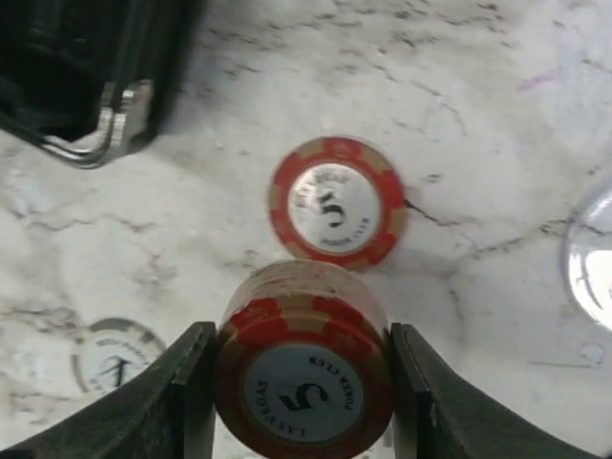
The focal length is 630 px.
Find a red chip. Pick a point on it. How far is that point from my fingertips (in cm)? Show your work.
Where the fingertips would meet: at (309, 337), depth: about 14.9 cm
Red chip: at (334, 191), depth: about 17.7 cm
Ahead = object depth - fingertip depth = 17.7 - 14.9 = 2.8 cm
Right of the fingertips: about 0.6 cm
Down from the fingertips: about -3.7 cm
Total distance = sqrt(ahead^2 + right^2 + down^2) = sqrt(2.8^2 + 0.6^2 + (-3.7)^2) = 4.7 cm
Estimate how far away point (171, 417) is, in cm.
10.0
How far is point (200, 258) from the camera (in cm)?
19.8
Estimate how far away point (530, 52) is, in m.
0.154
